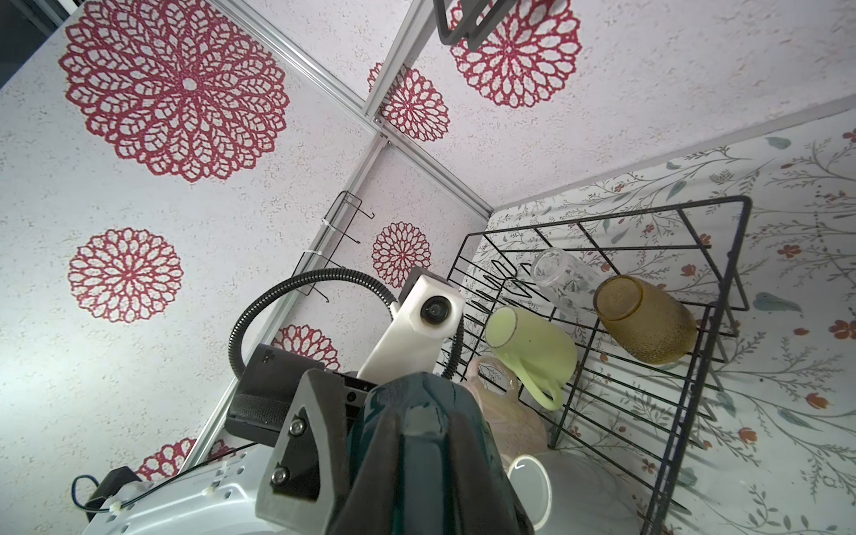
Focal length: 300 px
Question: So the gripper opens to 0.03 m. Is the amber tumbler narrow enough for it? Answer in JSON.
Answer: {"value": false}

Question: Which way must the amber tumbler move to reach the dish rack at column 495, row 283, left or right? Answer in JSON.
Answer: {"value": "left"}

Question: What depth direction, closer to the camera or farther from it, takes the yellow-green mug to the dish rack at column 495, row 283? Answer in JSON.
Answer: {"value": "farther"}

